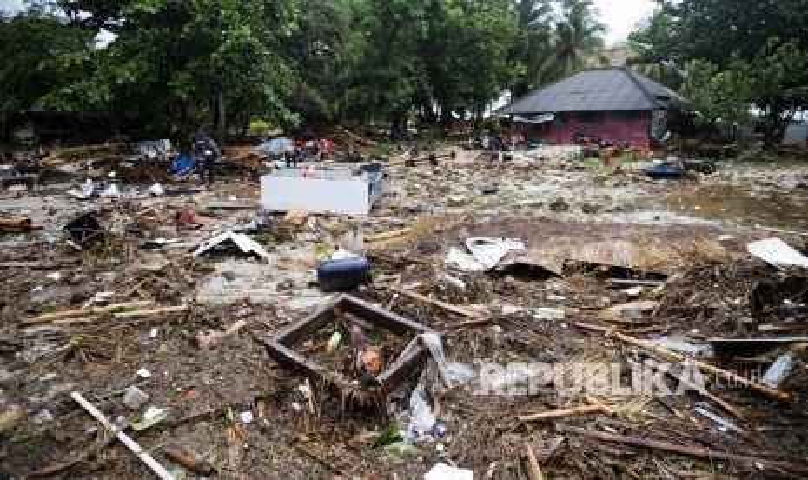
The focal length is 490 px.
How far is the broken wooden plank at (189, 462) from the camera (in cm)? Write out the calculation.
Endpoints: (162, 451), (216, 473)
Real size ≈ 36.6 cm
Size in the image = sqrt((216 - 162)^2 + (473 - 451)^2) = 58 px
Depth = focal length * real size / size in the image = 490 * 36.6 / 58 = 309.2 cm
